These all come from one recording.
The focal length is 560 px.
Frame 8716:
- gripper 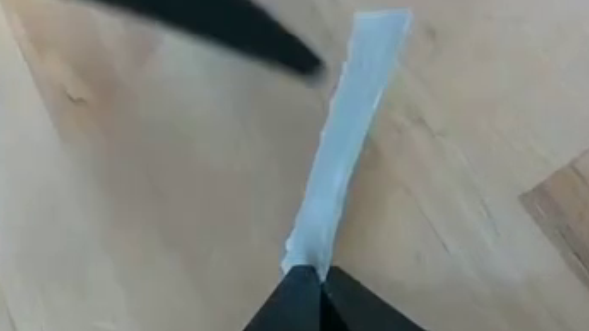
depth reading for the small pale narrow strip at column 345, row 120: 11.4cm
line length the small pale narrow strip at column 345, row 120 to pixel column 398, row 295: 3.6cm
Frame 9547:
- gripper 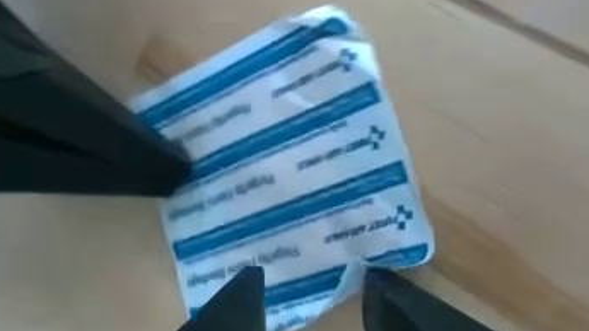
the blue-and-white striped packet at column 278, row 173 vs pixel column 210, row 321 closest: pixel column 210, row 321
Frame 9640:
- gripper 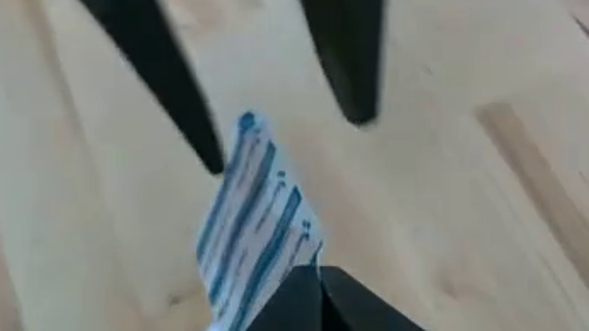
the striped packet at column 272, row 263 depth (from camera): 12.9cm
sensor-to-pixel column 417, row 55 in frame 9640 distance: 19.8cm
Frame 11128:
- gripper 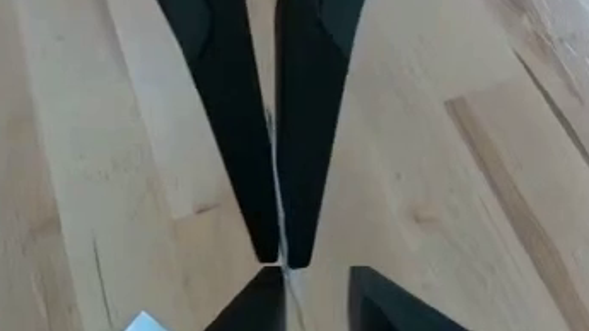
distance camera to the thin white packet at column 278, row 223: 10.1cm
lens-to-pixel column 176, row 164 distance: 24.6cm
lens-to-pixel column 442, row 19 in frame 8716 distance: 10.7cm
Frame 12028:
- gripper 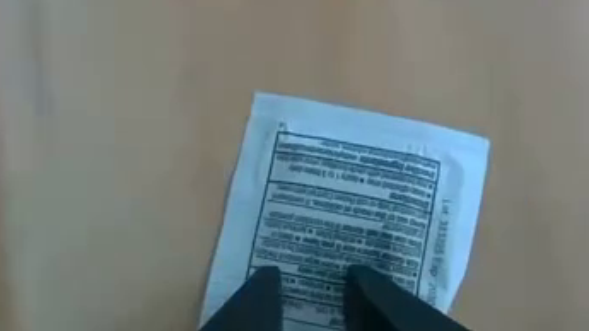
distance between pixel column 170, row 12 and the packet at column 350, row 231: 5.9cm
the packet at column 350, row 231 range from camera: 10.9cm
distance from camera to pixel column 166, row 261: 10.8cm
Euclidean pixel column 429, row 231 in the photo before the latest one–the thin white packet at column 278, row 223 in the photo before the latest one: 14.1cm
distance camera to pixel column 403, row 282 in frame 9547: 9.8cm
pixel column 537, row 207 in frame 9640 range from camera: 17.1cm
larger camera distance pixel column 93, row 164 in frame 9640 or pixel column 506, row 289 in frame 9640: pixel column 93, row 164 in frame 9640
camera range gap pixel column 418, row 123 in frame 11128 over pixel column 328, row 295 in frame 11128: 3.4cm
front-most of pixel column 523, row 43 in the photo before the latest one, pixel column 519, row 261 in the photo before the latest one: pixel column 519, row 261 in the photo before the latest one
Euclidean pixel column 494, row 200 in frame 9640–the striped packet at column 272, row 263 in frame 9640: 8.2cm
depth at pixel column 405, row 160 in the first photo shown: 10.6cm
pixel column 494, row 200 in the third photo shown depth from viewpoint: 17.5cm
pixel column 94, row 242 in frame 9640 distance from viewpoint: 20.3cm
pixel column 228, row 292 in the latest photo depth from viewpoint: 10.7cm
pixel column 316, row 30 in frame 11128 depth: 9.8cm
